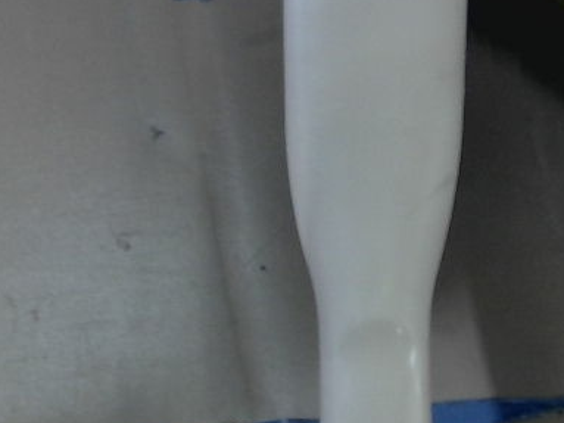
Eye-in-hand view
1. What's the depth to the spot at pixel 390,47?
Estimated at 5.3 in.
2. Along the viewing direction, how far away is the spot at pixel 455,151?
About 5.6 in.
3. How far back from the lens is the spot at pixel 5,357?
It's 8.2 in away.
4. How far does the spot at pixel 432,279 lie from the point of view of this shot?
5.6 in from the camera.
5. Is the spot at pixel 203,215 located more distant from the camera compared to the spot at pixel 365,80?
Yes
